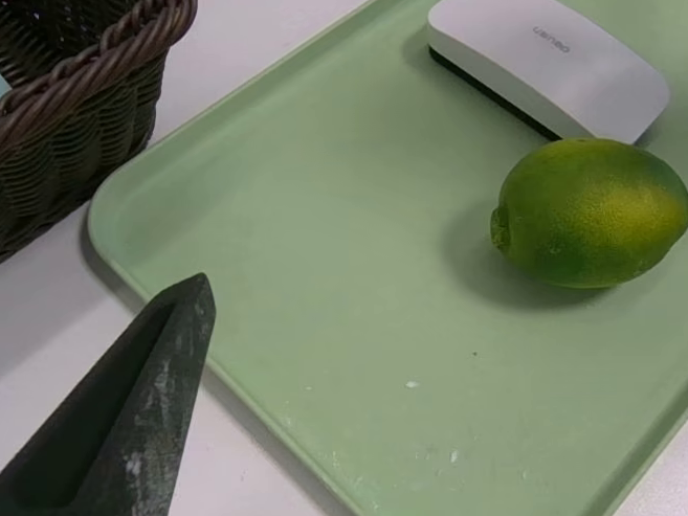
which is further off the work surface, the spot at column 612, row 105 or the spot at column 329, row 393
the spot at column 612, row 105

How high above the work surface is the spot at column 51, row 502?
roughly 20.4 cm

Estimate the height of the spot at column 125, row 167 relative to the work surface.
roughly 1.5 cm

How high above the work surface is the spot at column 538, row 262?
roughly 3.7 cm

